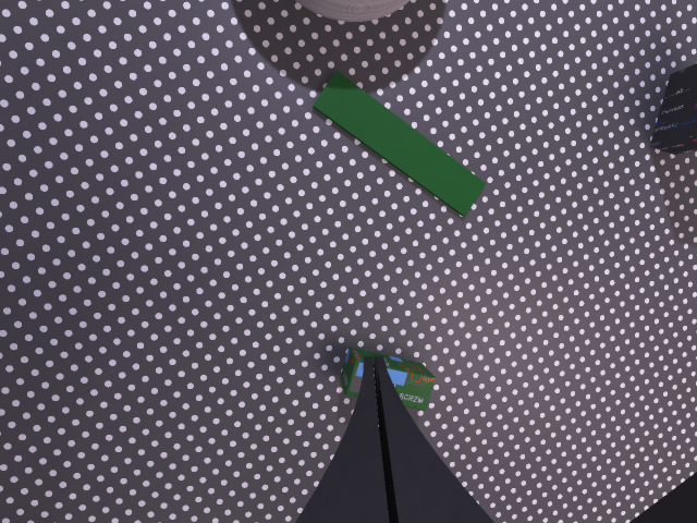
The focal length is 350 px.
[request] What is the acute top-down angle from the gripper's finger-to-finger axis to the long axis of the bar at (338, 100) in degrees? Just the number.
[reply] 34
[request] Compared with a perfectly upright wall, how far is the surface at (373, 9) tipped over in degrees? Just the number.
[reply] 4
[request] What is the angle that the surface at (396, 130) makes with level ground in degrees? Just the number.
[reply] 0
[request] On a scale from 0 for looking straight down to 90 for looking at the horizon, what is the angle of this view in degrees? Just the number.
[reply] 10
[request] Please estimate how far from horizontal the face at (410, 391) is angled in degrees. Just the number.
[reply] 0
